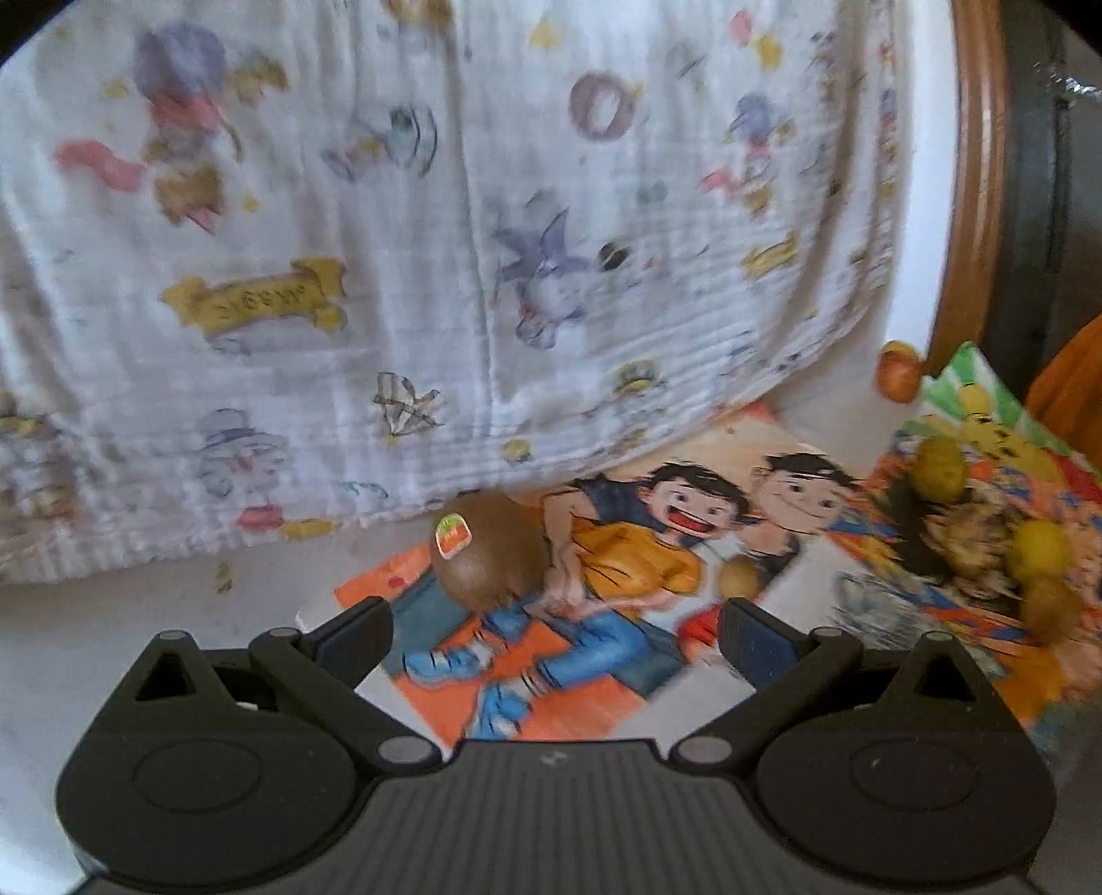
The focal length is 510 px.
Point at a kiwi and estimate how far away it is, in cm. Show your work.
Location: (499, 566)
Opposite edges: (468, 493), (505, 604)
Span in pixels = √((505 − 468)² + (604 − 493)²) = 117 px
Real span ≈ 5.8 cm
Distance = focal length × real span ÷ span in pixels = 510 × 5.8 ÷ 117 = 25.3 cm
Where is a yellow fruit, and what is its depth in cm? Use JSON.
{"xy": [939, 474], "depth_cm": 32.3}
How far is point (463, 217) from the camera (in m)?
0.189
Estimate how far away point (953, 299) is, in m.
0.498
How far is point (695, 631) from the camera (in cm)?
24.7
